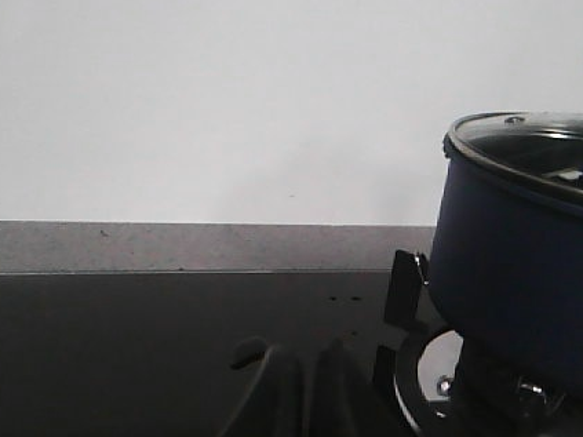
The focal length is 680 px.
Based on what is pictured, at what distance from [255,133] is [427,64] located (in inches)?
6.09

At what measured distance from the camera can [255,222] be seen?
22.89 inches

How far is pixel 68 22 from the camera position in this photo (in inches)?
19.08

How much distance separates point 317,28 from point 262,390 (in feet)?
1.53

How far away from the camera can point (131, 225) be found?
54.8cm

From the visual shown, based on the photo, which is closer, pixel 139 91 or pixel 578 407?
pixel 578 407

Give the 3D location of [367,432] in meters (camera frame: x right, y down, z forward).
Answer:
(0.009, 0.027, 0.085)

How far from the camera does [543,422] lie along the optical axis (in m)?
0.32

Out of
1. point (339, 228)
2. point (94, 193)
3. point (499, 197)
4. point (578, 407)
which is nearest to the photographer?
point (499, 197)

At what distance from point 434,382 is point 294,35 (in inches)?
11.29

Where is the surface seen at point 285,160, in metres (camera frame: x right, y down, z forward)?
(-0.005, -0.048, 0.565)

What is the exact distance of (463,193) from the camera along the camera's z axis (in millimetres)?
311

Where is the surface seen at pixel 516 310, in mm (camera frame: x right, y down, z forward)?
(96, 39, 288)

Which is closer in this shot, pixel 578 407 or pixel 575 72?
pixel 578 407

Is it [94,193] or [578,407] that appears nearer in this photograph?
[578,407]

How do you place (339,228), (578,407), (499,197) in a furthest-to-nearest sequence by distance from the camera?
1. (339,228)
2. (578,407)
3. (499,197)

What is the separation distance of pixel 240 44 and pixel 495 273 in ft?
0.99

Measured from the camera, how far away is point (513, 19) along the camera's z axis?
1.845 ft

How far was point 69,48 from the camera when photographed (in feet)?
1.61

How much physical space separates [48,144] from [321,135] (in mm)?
213

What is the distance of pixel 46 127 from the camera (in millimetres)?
510

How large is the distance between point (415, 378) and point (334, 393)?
0.973ft

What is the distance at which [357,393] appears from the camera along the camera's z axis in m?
0.10
